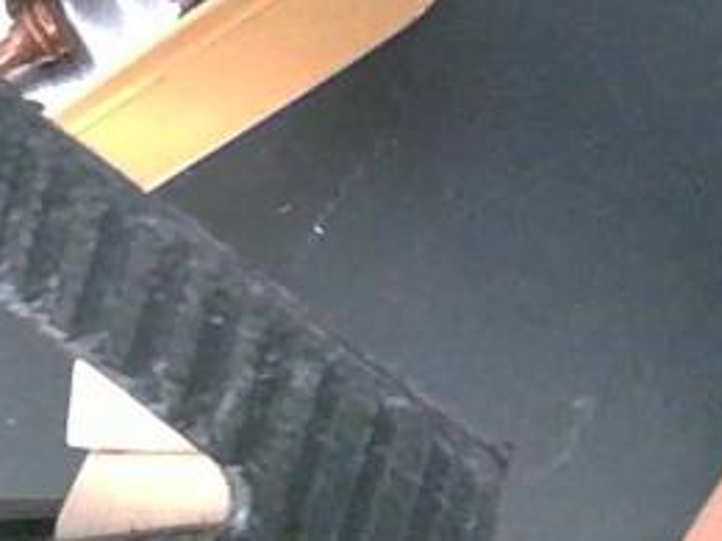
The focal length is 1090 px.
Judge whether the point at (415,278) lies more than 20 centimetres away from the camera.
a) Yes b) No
a)
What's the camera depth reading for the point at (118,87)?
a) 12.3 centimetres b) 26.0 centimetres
b)
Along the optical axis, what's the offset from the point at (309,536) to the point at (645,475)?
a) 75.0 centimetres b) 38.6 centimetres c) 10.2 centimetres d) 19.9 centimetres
d)
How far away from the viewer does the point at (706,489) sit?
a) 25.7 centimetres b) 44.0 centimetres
a)
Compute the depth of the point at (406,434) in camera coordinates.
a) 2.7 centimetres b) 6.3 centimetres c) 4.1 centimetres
b)
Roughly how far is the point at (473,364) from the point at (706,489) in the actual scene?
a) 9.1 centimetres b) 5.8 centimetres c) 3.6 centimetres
b)
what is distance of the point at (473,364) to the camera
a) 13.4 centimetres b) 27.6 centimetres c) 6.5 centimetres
b)
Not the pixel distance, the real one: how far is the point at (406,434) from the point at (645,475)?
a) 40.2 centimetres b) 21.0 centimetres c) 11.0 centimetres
b)
